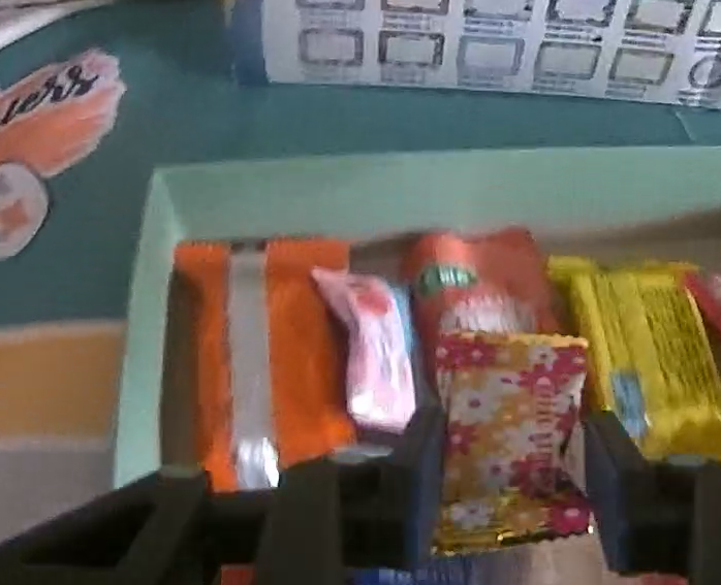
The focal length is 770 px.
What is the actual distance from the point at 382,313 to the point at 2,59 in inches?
12.38

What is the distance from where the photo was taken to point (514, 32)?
366mm

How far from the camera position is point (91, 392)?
0.29 meters

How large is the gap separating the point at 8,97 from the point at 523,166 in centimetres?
30.2

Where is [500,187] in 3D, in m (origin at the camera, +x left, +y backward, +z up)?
(-0.055, -0.301, 0.042)

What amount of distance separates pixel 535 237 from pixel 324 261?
0.09 meters

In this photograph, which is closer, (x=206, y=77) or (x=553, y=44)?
(x=553, y=44)

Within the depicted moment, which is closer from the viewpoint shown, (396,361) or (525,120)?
(396,361)

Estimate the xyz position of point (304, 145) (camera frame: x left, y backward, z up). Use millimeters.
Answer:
(29, -376, 72)

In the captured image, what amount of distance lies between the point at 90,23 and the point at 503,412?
399mm

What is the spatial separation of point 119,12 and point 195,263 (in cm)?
23.6

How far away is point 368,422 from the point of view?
253mm

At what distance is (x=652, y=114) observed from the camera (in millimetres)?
393

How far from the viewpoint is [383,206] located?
0.30 meters

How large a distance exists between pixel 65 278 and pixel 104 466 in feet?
0.31

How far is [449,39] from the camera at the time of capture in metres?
0.37

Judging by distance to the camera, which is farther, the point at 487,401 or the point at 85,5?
the point at 85,5

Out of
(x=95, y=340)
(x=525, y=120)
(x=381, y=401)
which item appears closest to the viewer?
(x=381, y=401)

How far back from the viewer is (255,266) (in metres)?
0.30

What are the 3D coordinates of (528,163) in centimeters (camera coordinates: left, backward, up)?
(-6.5, -29.2, 5.1)

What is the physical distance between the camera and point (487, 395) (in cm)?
15.8

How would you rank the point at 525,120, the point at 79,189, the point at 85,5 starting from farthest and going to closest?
the point at 85,5 > the point at 525,120 > the point at 79,189

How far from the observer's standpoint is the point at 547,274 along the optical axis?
30.3cm
